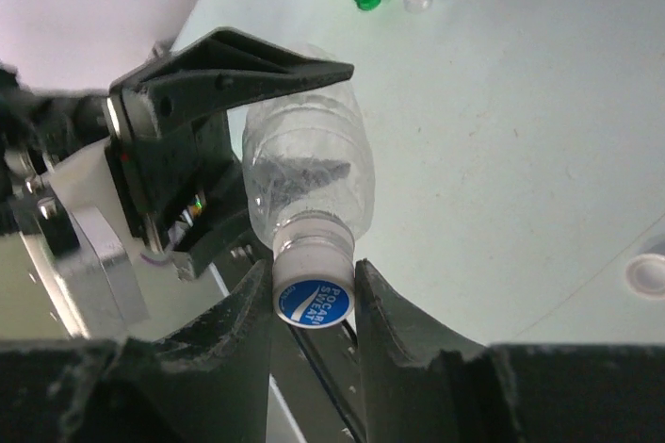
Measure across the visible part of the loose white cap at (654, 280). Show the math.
Physical size ≈ 3.0 cm
Opposite edges: (654, 254), (654, 298)
Size in the image = 298 − 254 = 44 px
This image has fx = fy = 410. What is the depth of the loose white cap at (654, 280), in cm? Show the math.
Depth = focal length × physical size / size in the image = 410 × 3.0 / 44 = 28.0 cm
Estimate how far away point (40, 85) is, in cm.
68.1
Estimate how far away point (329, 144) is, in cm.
16.6
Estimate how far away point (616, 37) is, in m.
0.31
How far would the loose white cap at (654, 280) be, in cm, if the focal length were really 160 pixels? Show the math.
Depth = focal length × physical size / size in the image = 160 × 3.0 / 44 = 10.9 cm
